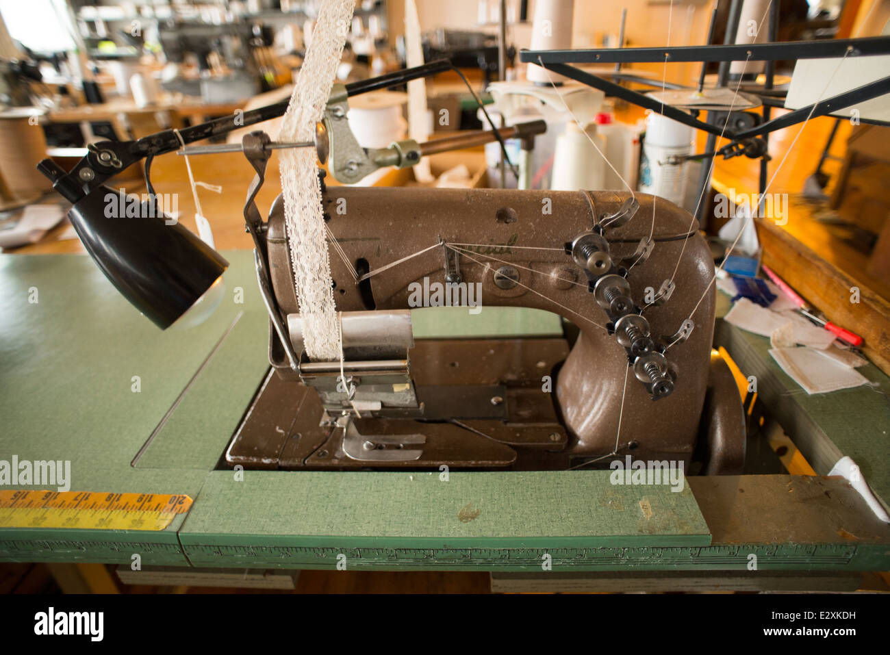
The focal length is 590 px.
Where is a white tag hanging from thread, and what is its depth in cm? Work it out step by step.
Pixel: (198, 211)
Opposite edges: (178, 130), (214, 249)
Apparent span = √((214 − 178)² + (249 − 130)²) = 124 px
True span ≈ 11.8 cm
Distance from the camera = focal length × true span / apparent span = 590 × 11.8 / 124 = 56.1 cm
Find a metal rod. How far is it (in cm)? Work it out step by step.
Pixel: (276, 109)
Opposite edges: (137, 150), (450, 61)
Apparent span = √((450 − 137)² + (150 − 61)²) = 325 px
True span ≈ 26.5 cm
Distance from the camera = focal length × true span / apparent span = 590 × 26.5 / 325 = 48.1 cm
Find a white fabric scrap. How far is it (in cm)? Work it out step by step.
Pixel: (778, 323)
Opposite edges: (729, 311), (832, 341)
Apparent span = √((832 − 729)² + (341 − 311)²) = 107 px
True span ≈ 12.5 cm
Distance from the camera = focal length × true span / apparent span = 590 × 12.5 / 107 = 68.9 cm
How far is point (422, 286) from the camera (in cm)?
52.8
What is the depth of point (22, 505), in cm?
50.4
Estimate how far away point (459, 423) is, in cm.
58.6
